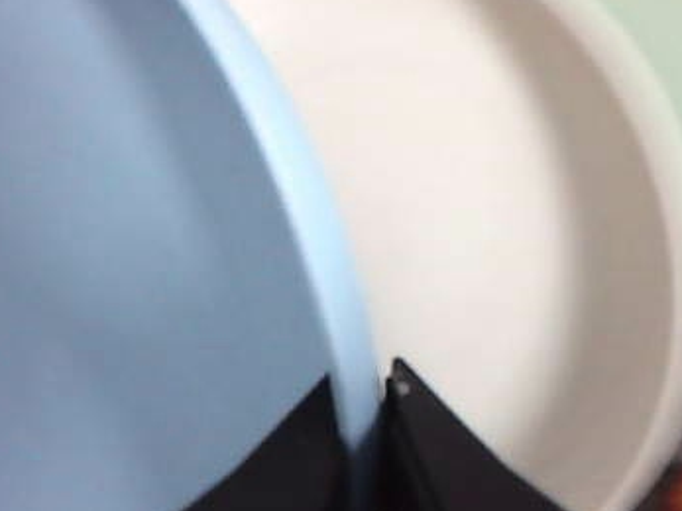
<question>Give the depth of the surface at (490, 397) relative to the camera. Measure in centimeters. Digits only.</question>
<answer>25.6</answer>
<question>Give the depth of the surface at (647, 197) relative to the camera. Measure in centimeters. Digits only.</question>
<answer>20.5</answer>
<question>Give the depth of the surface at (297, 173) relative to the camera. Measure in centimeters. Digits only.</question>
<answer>11.6</answer>
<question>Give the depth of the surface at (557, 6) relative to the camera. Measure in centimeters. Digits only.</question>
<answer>20.3</answer>
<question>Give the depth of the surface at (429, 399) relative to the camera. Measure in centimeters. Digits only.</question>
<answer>11.6</answer>
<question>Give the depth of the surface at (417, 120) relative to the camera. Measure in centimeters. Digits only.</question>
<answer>24.6</answer>
